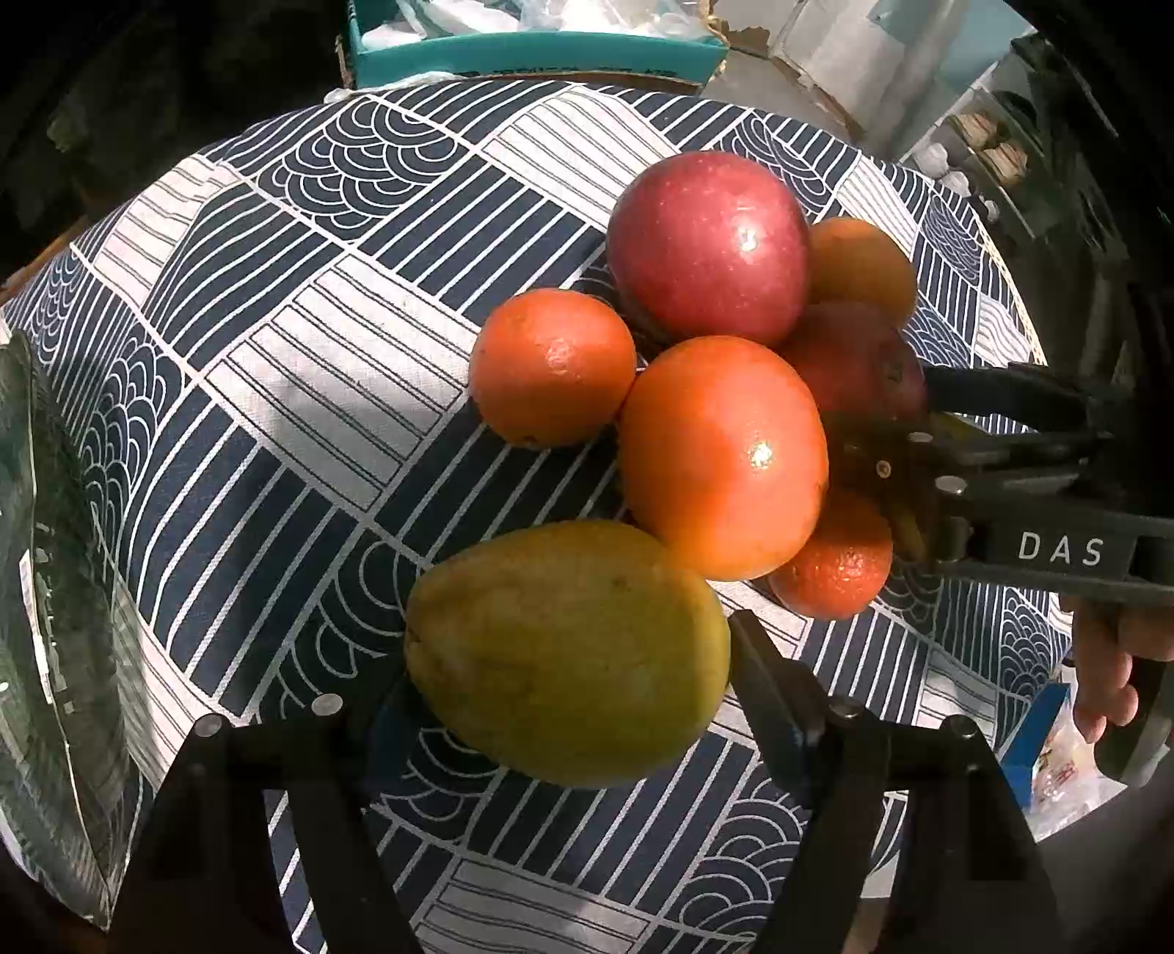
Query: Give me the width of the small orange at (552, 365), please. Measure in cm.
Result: 4.4
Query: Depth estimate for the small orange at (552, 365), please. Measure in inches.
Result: 4.2
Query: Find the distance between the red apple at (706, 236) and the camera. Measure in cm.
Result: 10.4
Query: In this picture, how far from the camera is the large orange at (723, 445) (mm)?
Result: 96
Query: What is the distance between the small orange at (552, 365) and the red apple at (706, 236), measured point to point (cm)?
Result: 5.6
